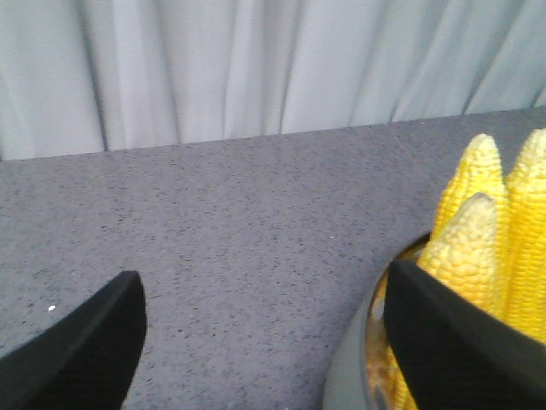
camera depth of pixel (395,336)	11.3 cm
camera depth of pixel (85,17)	46.6 cm
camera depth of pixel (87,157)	55.9 cm
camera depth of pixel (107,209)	49.5 cm
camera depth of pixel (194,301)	41.4 cm
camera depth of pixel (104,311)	9.3 cm
